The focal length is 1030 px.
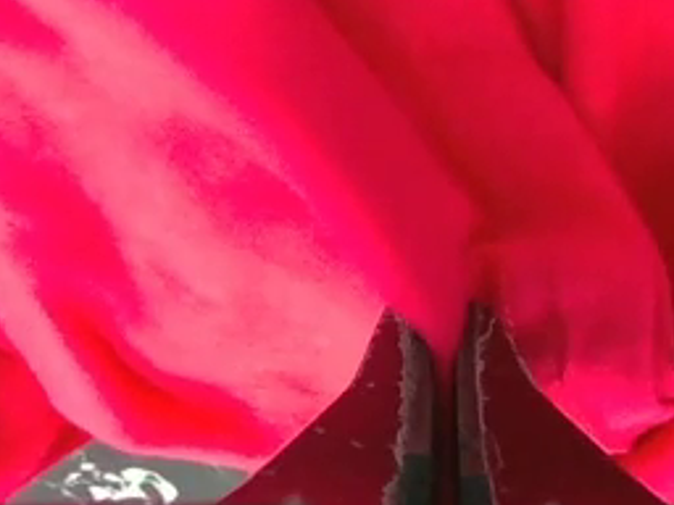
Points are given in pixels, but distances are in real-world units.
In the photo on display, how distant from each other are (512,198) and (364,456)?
6.3 cm

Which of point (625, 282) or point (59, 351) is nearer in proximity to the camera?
point (625, 282)

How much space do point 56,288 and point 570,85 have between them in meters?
0.090

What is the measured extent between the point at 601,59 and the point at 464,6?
21 millimetres

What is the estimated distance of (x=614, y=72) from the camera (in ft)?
0.482

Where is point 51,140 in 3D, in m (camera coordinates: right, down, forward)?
(-0.044, -0.018, 0.166)

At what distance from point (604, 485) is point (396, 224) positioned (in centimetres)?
5.9

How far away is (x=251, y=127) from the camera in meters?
0.139

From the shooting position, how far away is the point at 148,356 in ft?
0.583

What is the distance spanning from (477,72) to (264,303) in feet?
0.158

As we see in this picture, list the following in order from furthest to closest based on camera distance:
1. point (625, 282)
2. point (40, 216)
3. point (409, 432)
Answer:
1. point (40, 216)
2. point (625, 282)
3. point (409, 432)

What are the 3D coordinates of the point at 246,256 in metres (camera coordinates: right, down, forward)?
(-0.013, 0.000, 0.157)

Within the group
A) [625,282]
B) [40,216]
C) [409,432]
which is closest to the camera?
[409,432]

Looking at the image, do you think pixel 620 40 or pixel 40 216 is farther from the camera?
pixel 40 216

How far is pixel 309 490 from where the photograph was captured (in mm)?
84

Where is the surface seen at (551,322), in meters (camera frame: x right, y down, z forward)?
(0.030, 0.010, 0.141)

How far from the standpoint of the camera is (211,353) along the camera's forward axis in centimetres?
17.3

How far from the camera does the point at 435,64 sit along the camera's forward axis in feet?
0.484

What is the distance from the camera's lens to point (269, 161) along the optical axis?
0.141 meters

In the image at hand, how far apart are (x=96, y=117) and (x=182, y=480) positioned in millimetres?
171

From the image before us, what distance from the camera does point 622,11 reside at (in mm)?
143

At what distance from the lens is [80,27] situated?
0.494ft

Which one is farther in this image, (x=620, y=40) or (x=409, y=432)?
(x=620, y=40)
